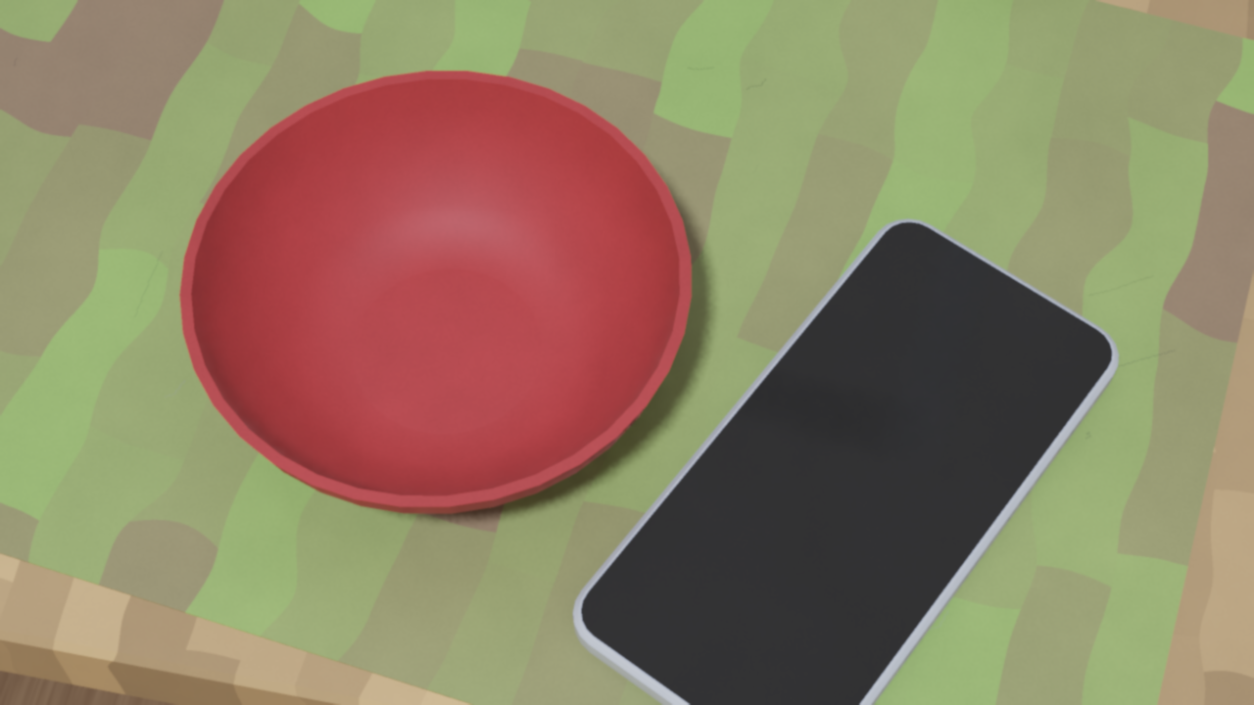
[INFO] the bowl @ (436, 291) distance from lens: 59.8 centimetres
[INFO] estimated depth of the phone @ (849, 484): 56.4 centimetres
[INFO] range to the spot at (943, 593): 54.9 centimetres
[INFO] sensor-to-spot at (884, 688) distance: 54.1 centimetres
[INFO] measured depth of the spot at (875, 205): 61.7 centimetres
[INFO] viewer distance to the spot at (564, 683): 54.6 centimetres
